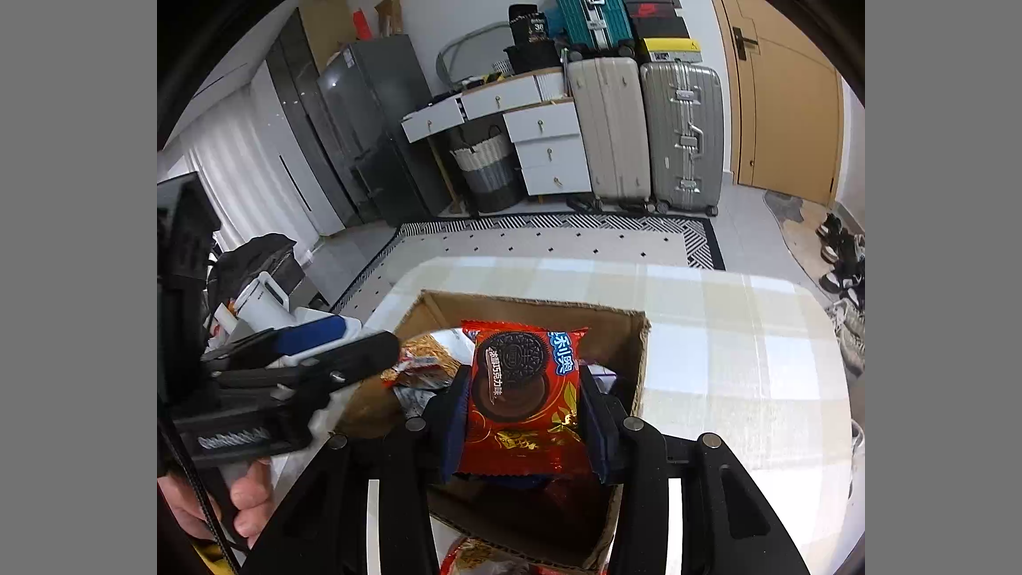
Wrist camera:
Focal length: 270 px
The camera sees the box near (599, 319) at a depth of seventeen centimetres.
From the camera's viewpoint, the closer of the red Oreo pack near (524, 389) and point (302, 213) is the red Oreo pack near (524, 389).
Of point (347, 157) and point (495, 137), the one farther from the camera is point (347, 157).
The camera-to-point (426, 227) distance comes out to one hundred seventy-two centimetres.
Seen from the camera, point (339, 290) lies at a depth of one hundred fifty-eight centimetres.
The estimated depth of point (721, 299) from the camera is twenty-five centimetres.
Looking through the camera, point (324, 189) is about one hundred ninety-one centimetres away.
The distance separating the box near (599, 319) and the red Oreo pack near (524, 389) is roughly eight centimetres.
